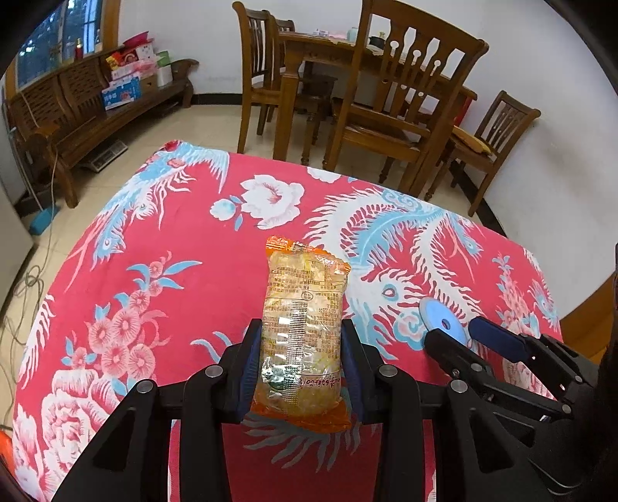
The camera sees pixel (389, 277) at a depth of 0.174m.
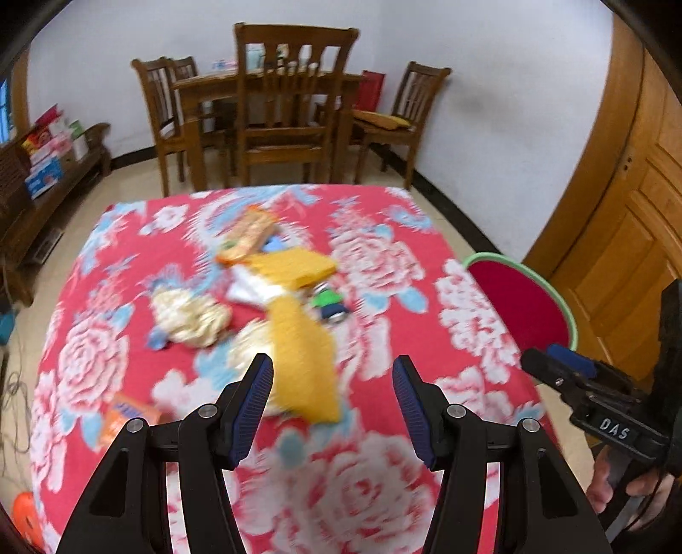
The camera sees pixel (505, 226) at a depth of 1.114m.
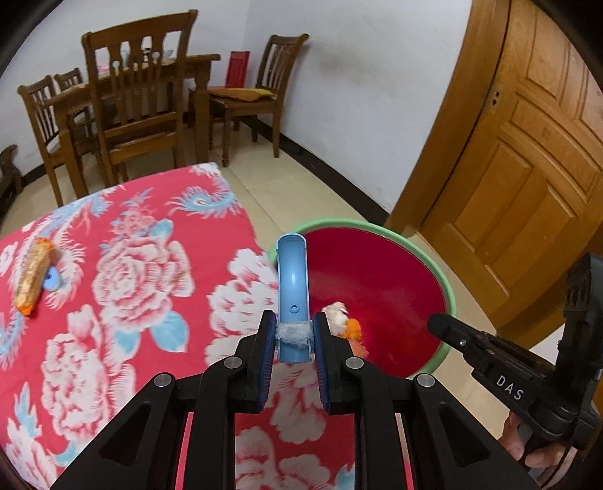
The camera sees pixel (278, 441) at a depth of 0.126m.
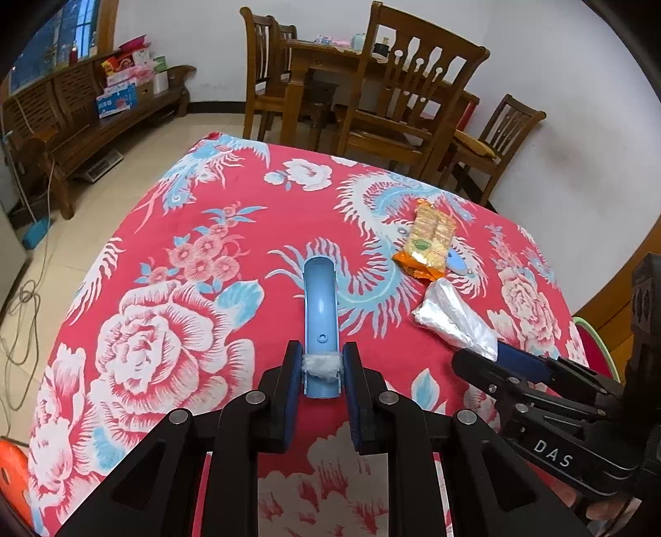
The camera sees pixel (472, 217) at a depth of 0.320m.
